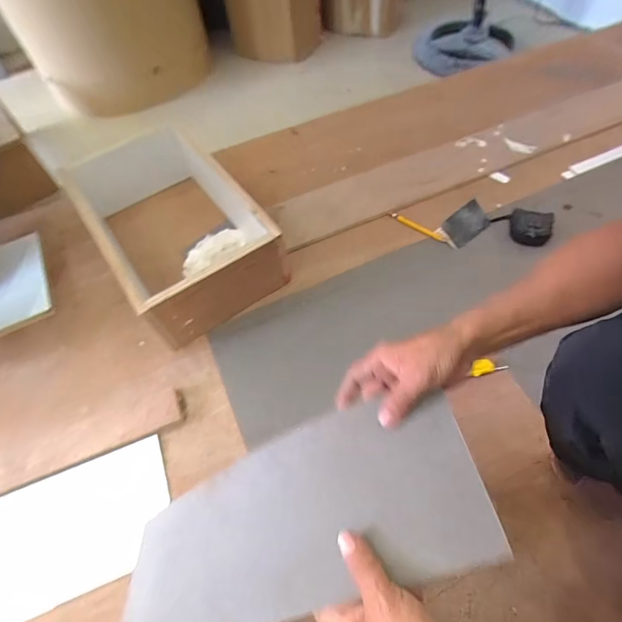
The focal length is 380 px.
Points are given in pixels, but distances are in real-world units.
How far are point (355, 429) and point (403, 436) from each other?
50mm

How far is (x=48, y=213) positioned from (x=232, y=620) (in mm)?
982

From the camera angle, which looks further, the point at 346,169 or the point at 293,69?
the point at 293,69

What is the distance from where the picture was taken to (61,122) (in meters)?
1.389

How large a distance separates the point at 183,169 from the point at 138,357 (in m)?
0.470

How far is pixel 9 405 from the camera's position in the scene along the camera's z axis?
2.239 feet

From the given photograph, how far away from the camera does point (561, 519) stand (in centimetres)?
55.2

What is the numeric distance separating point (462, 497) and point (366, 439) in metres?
0.100

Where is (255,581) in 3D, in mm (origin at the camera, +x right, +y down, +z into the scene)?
(-49, 247, 359)

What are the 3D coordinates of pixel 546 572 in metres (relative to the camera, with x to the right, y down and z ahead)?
(0.324, 0.358, 0.524)

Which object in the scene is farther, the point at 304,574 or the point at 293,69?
the point at 293,69

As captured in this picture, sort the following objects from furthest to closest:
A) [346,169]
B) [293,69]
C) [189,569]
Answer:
[293,69] > [346,169] > [189,569]

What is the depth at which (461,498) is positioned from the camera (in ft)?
1.047

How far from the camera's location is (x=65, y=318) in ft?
2.556

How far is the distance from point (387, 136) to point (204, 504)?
112.3 centimetres

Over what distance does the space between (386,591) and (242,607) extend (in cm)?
15.2

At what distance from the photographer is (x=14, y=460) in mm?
627

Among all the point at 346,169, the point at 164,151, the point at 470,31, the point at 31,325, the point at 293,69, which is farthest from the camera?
the point at 293,69

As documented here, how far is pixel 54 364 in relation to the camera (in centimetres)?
73.2

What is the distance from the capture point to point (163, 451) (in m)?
0.642

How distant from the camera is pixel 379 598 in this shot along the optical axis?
10.59 inches

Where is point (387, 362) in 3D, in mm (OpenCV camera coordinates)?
(79, 53, 395)

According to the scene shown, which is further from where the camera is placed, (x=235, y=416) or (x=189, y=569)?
(x=235, y=416)
